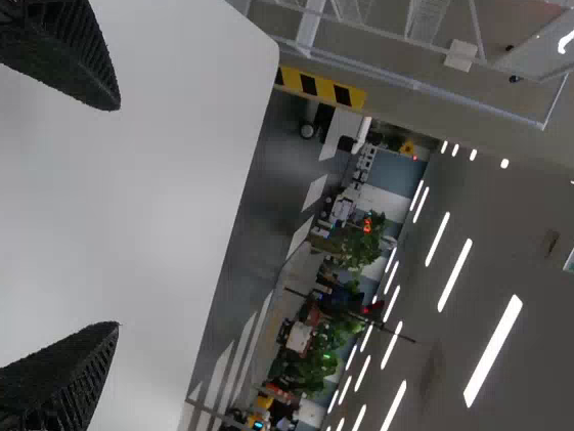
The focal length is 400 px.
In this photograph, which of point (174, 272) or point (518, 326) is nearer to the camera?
point (174, 272)

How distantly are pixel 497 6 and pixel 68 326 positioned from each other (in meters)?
2.158

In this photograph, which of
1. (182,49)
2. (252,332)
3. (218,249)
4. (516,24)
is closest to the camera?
(182,49)

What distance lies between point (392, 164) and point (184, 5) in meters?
15.017

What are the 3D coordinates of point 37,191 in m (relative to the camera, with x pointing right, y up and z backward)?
(-0.154, 0.015, -0.244)

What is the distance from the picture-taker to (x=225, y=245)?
2.109 ft

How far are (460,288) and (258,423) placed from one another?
4.396 metres

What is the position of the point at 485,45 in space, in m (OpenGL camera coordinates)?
(0.922, 0.790, -1.862)

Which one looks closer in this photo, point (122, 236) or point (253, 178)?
point (122, 236)

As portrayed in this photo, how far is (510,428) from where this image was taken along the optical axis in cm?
331.2

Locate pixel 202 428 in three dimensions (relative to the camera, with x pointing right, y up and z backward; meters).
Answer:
(-1.137, -2.852, -5.331)

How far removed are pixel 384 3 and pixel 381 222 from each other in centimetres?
922.6

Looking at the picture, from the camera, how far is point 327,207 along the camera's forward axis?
10.143 metres

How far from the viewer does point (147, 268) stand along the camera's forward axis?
42.4 cm

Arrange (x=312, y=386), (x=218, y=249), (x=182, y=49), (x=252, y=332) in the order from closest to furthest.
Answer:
(x=182, y=49) → (x=218, y=249) → (x=252, y=332) → (x=312, y=386)

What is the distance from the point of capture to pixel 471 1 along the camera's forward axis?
147.4cm

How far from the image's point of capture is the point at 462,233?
6.940m

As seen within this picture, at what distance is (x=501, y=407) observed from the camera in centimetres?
355.1

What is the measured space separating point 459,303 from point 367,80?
4.676 metres

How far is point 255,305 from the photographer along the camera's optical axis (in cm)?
587.1

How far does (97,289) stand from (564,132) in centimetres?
211.4

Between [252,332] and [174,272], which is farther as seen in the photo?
[252,332]

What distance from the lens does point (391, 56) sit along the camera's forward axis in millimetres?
1970
